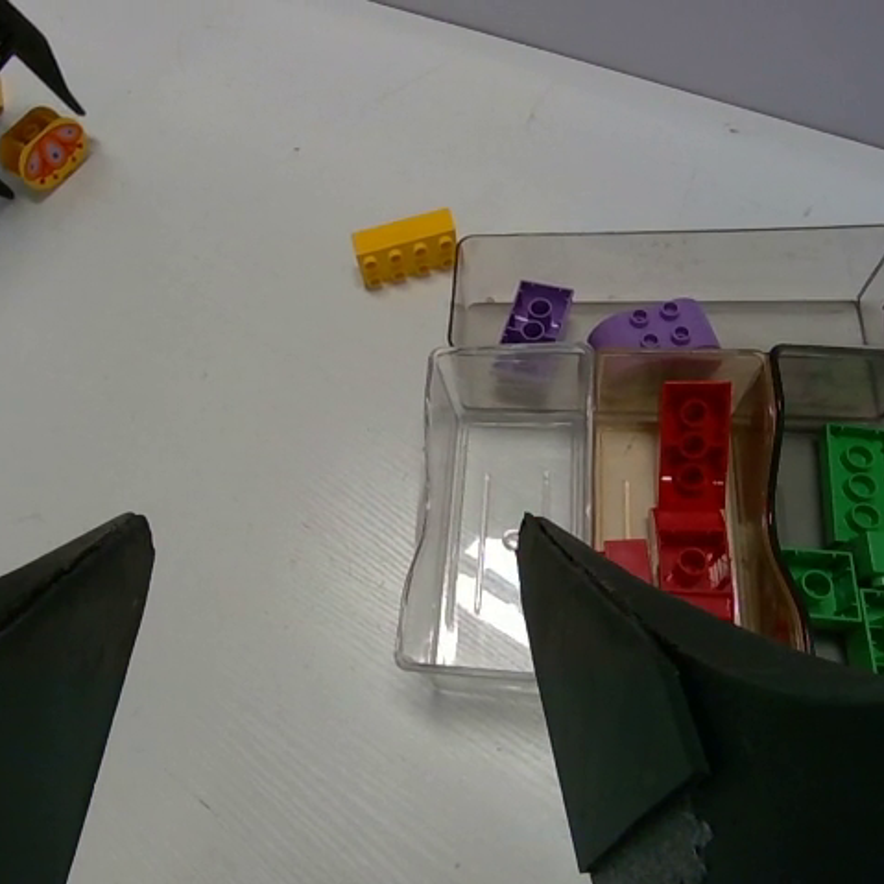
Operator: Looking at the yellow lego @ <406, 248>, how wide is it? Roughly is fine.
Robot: The width across the yellow lego @ <406, 248> works out to 33 millimetres.
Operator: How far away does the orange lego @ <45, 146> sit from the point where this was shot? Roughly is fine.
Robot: The estimated depth of the orange lego @ <45, 146> from the camera is 551 millimetres.
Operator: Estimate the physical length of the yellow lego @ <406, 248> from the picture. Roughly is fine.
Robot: At full length, the yellow lego @ <406, 248> measures close to 60 millimetres.
